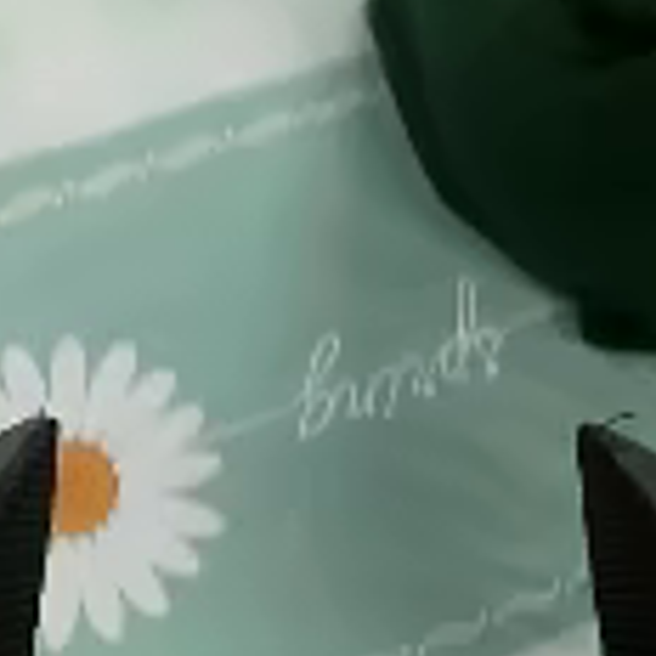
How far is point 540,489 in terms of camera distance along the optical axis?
0.572 meters

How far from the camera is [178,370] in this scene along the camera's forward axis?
540mm

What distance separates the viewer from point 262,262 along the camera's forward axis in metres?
0.551

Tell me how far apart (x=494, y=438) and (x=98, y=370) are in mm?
166

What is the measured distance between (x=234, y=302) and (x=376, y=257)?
0.204 feet

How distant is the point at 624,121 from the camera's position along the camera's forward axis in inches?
21.57

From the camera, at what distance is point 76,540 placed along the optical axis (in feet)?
1.727

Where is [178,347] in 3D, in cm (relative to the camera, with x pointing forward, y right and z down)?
(54.1, -5.9, 0.8)

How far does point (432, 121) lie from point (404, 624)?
203 mm

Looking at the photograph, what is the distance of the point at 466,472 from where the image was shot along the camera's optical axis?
56.5cm

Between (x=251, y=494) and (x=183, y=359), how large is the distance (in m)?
0.060

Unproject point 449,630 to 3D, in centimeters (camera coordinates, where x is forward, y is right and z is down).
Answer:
(56.0, 5.0, 12.3)

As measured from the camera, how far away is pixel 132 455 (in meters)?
0.534

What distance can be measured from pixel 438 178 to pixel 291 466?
0.133m

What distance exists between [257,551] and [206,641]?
0.130 ft

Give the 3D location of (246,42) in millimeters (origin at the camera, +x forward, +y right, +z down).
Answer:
(557, -34, -118)

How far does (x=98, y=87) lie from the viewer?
0.542 meters

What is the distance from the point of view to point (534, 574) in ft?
1.869
